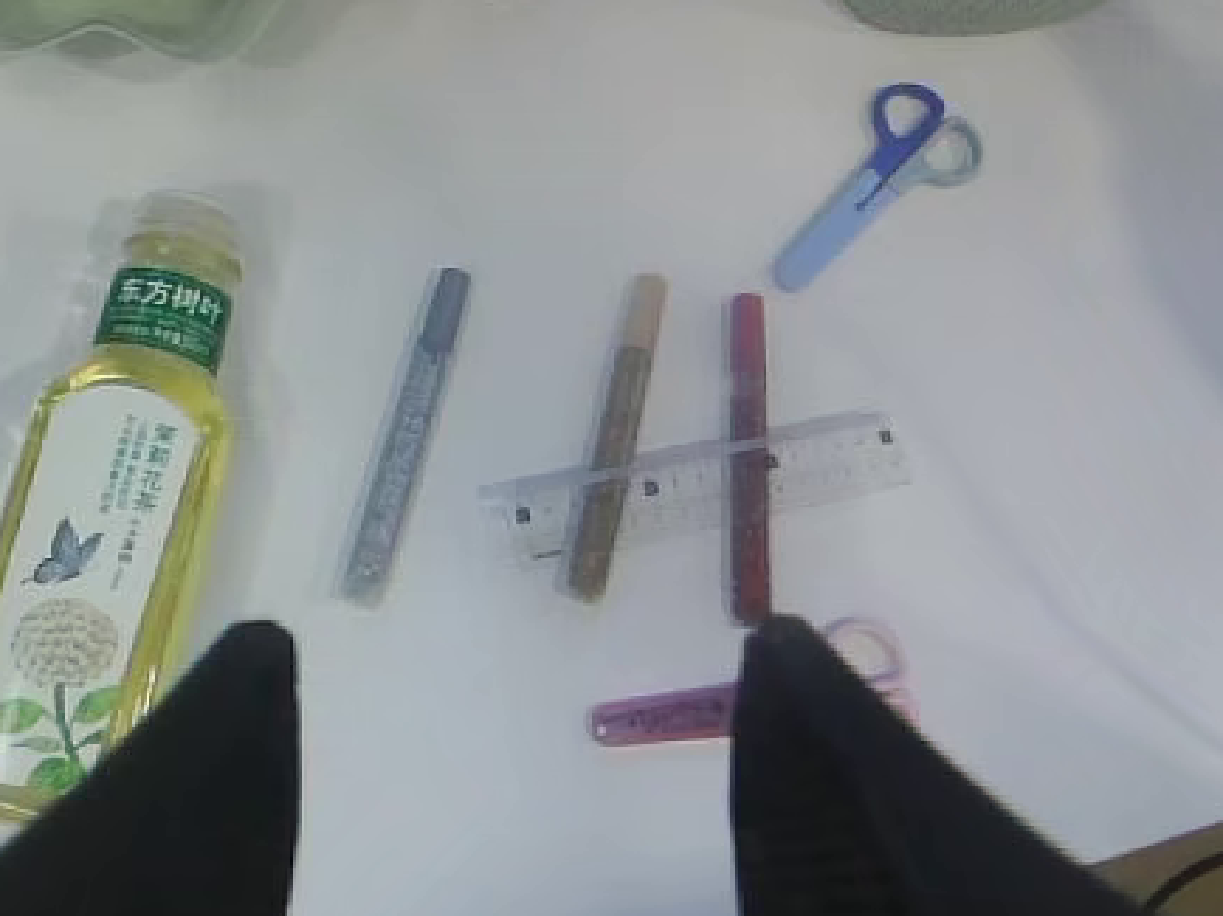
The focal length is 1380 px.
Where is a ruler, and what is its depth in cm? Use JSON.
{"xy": [835, 458], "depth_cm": 53.2}
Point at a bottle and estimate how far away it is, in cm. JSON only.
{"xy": [88, 579], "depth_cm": 40.4}
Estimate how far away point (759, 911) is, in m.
0.11
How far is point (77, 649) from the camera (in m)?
0.40
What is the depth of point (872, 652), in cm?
51.8
